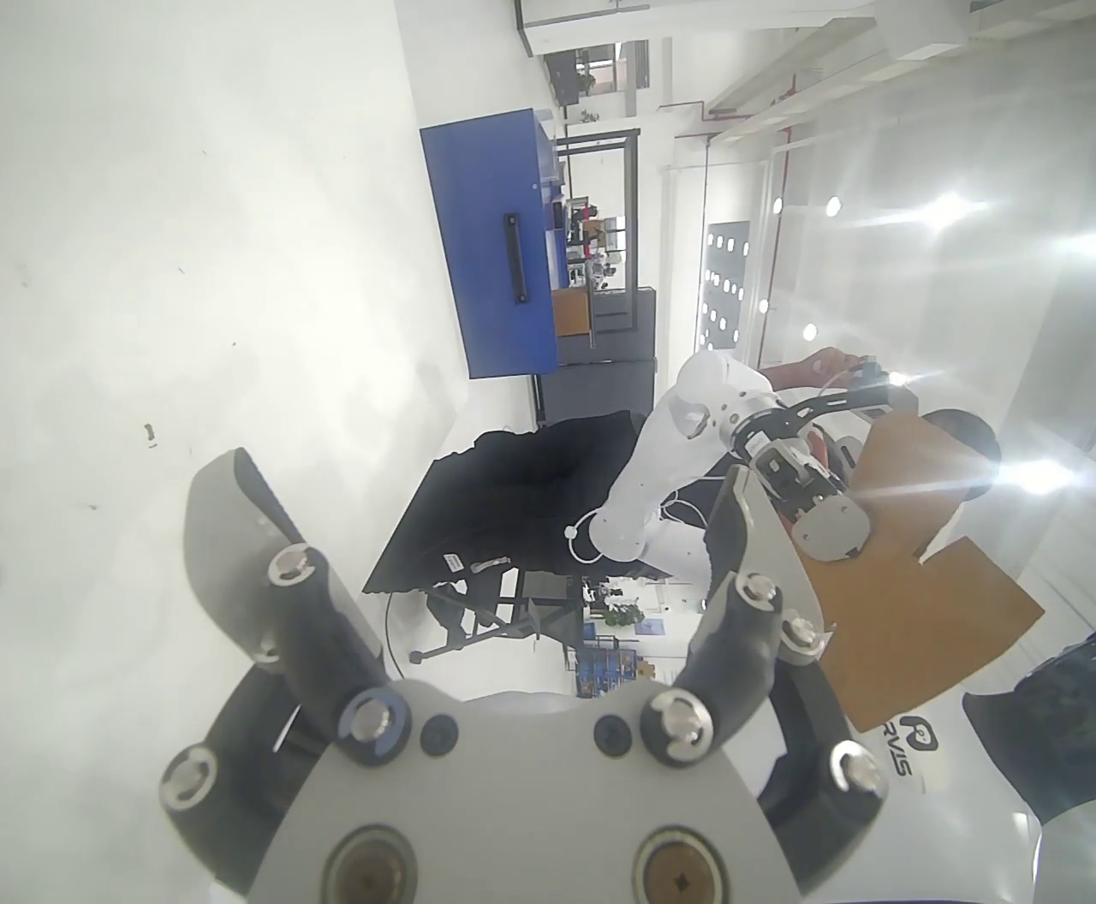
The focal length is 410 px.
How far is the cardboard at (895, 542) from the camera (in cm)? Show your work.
Real size ≈ 17.7 cm
Edges: (862, 454), (950, 687)
Size in the image = √((950 - 862)² + (687 - 454)²) = 249 px
Distance from the camera = focal length · real size / size in the image = 410 · 17.7 / 249 = 29.1 cm
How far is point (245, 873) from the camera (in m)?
0.053
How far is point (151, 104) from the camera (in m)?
0.190
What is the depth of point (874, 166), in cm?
448.9
